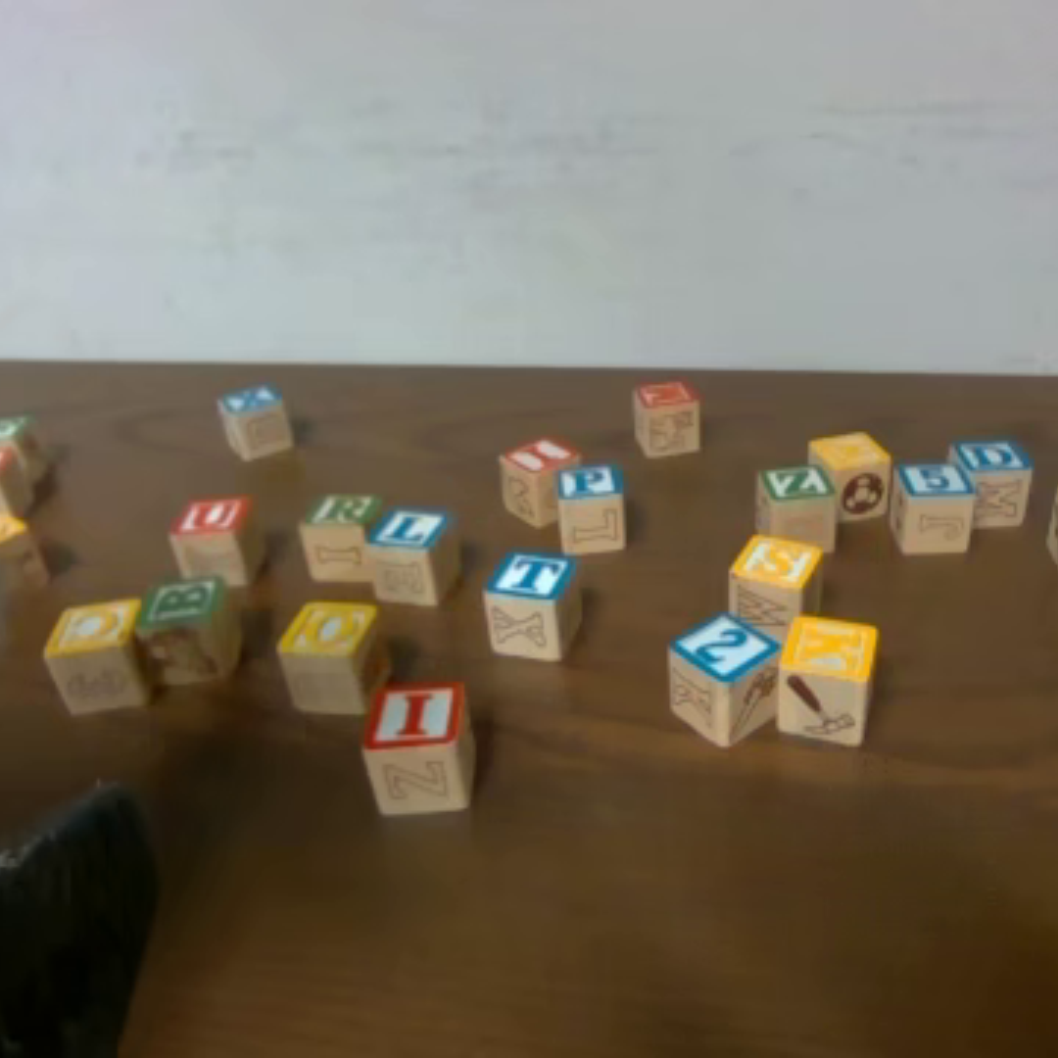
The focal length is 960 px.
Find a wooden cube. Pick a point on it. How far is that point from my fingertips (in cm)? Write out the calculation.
Where the fingertips would meet: at (624, 875), depth ≈ 9.5 cm
Wooden cube: at (415, 747), depth ≈ 29.9 cm
Ahead = object depth - fingertip depth = 29.9 - 9.5 = 20.4 cm
Right of the fingertips ≈ -6.6 cm
Down from the fingertips ≈ 3.5 cm
Total distance = √(ahead² + right² + down²) = √(20.4² + (-6.6)² + 3.5²) = 21.7 cm
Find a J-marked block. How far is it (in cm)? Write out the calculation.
Location: (724, 659)
Edges: (722, 615), (722, 745)
Size in the image = 745 - 615 = 130 px
True size ≈ 4.5 cm
Depth = focal length × true size / size in the image = 960 × 4.5 / 130 = 33.2 cm
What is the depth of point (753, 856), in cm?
29.4
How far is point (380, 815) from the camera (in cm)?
31.5
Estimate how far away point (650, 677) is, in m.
0.367
